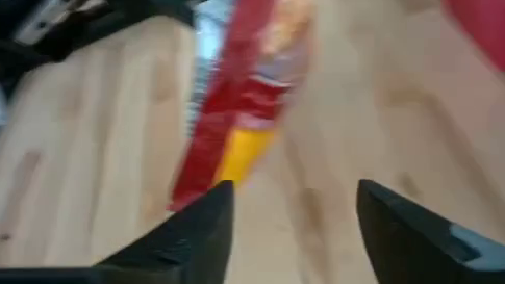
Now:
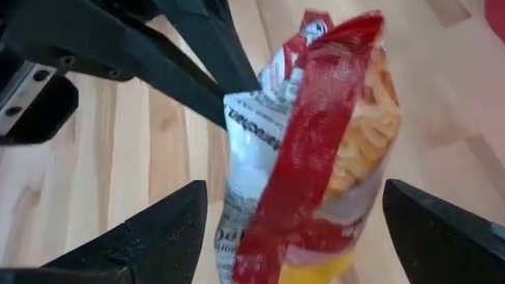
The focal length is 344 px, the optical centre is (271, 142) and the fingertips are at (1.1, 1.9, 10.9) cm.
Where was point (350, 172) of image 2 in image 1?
[279, 39]
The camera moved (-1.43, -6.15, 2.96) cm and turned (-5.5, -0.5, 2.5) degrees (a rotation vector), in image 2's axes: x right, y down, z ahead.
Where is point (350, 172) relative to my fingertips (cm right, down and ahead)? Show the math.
In image 1: (279, 39)
Lens distortion: small
With the camera's turn undone = (279, 39) rotated by (5.5, 0.5, -2.5) degrees = (277, 1)
Disparity in y = 1 - 172 = -171 px
Pixels from centre = 1 - 142 = -141 px
Depth = (focal length * move down - pixels from centre * move ahead) / disparity = (344 * (-6.15) - (-141) * 2.96) / (-171) = (-2115.6 - (-417.36)) / (-171) = -1698.24 / (-171) = 9.9 cm
Right of the camera = (x - centre x) * depth / focal length = (350 - 271) * 9.9 / 344 = 2.3 cm
Down from the camera = (y - centre y) * depth / focal length = (172 - 142) * 9.9 / 344 = 0.9 cm
Offset = (right, down, depth) - fingertips = (2.3, 0.9, 9.9) - (1.1, 1.9, 10.9) = (1.2, -1.0, -1.0) cm
Between the fingers? maybe
